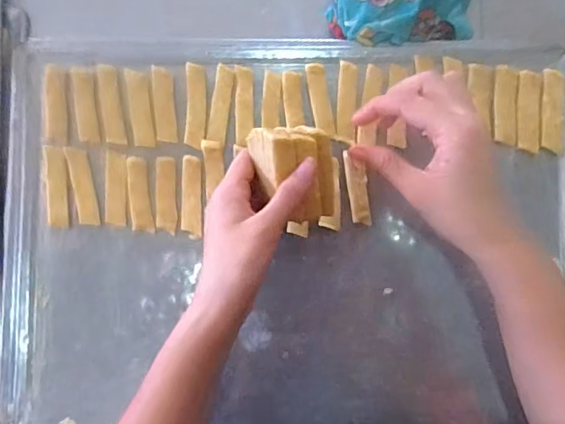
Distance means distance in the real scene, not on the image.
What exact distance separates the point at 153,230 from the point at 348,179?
16.7 centimetres

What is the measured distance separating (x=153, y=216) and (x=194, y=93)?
10.8 cm

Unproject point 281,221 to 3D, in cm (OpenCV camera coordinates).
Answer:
(-0.1, 0.6, 32.0)

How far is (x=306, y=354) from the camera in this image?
405 mm

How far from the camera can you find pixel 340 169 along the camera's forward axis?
41.9cm

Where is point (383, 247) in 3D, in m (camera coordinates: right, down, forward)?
(0.084, 0.030, 0.418)

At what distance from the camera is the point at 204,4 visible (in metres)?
0.455

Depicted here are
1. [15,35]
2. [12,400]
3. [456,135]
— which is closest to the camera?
[456,135]

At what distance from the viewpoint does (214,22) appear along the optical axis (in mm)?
446

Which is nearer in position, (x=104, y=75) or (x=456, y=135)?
(x=456, y=135)

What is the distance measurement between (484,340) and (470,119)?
7.71 inches

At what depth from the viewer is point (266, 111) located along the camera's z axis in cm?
42.0

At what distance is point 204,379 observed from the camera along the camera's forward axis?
30.9cm

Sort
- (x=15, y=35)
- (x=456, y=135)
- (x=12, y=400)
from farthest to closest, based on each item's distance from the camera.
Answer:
(x=15, y=35)
(x=12, y=400)
(x=456, y=135)

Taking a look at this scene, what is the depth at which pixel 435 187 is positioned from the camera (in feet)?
1.045

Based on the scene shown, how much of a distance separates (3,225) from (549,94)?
18.42 inches

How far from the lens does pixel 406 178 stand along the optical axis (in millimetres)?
328

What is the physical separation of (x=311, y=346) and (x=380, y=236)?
0.108m

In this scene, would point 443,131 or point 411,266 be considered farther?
point 411,266

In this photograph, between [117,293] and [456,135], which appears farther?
[117,293]

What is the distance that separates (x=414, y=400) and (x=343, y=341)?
0.242 feet

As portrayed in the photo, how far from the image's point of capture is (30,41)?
17.15 inches

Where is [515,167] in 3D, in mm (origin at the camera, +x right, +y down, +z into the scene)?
(191, -36, 418)
